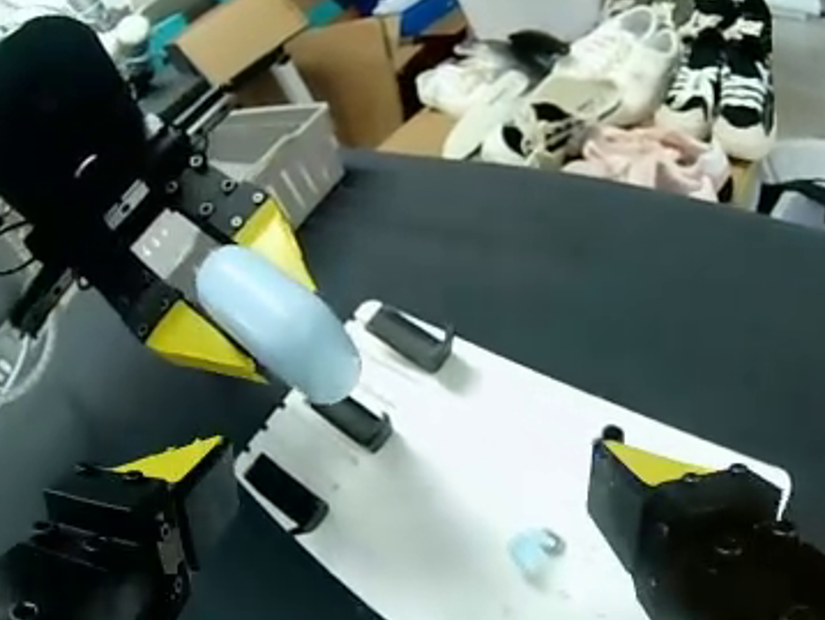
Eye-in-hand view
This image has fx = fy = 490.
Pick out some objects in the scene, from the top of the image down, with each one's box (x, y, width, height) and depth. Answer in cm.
- white sneaker: [558, 5, 122, 122], 75.9 cm
- cardboard box: [286, 18, 117, 130], 152.6 cm
- black sneaker: [654, 28, 70, 110], 66.4 cm
- black sneaker: [712, 37, 65, 124], 59.2 cm
- gray plastic crate: [134, 104, 209, 191], 43.9 cm
- light blue plastic peg: [196, 247, 166, 159], 12.6 cm
- light blue plastic peg: [507, 528, 58, 53], 17.6 cm

